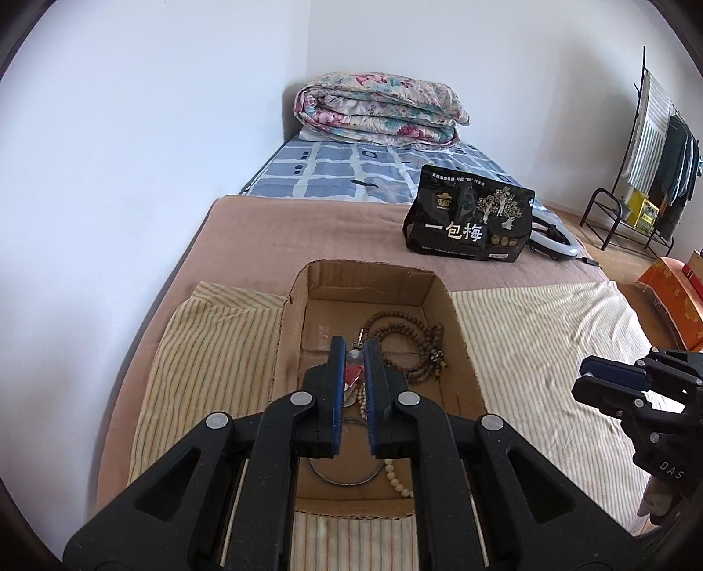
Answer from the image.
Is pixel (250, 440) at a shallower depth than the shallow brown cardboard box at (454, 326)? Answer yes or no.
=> Yes.
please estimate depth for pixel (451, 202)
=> Close to 41.8 centimetres.
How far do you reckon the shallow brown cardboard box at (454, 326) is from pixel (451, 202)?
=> Best guess: 23.5 centimetres.
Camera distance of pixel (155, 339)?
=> I'd say 27.3 centimetres.
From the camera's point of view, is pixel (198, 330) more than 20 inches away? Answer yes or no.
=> No.
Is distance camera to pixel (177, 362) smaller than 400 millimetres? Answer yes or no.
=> Yes.
